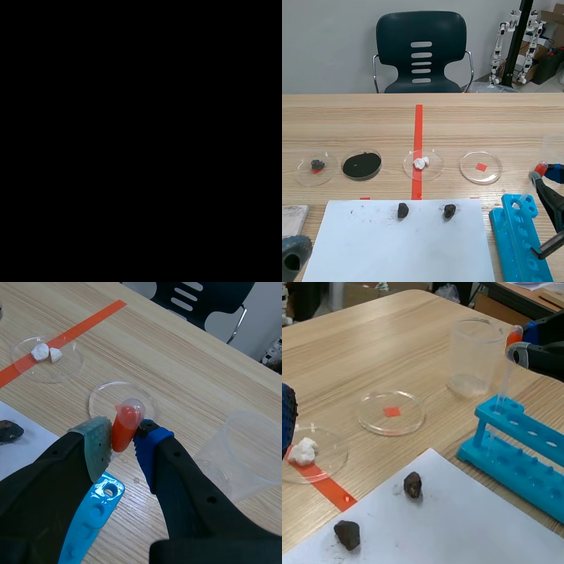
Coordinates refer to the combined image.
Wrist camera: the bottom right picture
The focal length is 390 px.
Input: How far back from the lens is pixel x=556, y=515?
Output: Close to 40.0 centimeters.
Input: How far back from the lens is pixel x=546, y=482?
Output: Close to 42.8 centimeters.
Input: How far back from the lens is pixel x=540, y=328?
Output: Close to 38.4 centimeters.
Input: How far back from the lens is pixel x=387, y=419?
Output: Close to 50.5 centimeters.
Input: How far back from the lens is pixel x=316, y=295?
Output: Close to 231.7 centimeters.
